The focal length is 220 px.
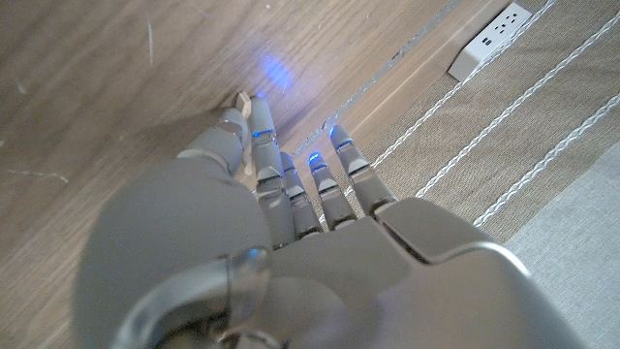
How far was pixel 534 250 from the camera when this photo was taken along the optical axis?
38.5 centimetres

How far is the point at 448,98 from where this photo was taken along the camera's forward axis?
18.81 inches

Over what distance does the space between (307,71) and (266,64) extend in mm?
39

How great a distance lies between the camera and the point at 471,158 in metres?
0.441

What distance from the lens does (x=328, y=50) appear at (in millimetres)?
157

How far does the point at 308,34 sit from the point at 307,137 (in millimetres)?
110

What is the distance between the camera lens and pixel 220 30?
97 mm

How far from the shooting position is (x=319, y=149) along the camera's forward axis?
28.4 centimetres

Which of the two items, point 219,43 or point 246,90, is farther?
point 246,90

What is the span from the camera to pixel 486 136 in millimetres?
444

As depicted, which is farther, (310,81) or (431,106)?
(431,106)

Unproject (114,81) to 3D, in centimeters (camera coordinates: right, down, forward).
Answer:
(-7.4, -3.5, 8.5)

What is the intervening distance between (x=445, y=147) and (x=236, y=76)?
47.4cm

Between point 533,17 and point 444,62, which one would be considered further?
point 533,17

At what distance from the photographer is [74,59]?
0.239ft

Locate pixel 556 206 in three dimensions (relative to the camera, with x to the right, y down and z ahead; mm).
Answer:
(453, 44, 392)

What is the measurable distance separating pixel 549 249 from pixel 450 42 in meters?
0.371
